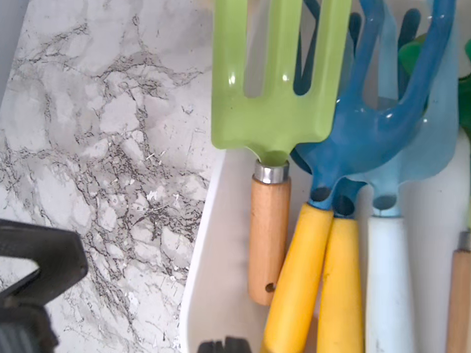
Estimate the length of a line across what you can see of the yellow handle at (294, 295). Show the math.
True size ≈ 2.0 cm
Opposite edges: (275, 290), (315, 301)
Size in the image = √((315 − 275)² + (301 − 290)²) = 41 px
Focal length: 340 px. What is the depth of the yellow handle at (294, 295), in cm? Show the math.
Distance = focal length × true size ÷ size in the image = 340 × 2.0 ÷ 41 = 16.6 cm
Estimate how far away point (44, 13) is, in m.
0.46
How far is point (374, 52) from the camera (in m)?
0.18
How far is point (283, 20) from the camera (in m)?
0.14
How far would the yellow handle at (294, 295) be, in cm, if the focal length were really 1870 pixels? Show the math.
Distance = focal length × true size ÷ size in the image = 1870 × 2.0 ÷ 41 = 91.2 cm
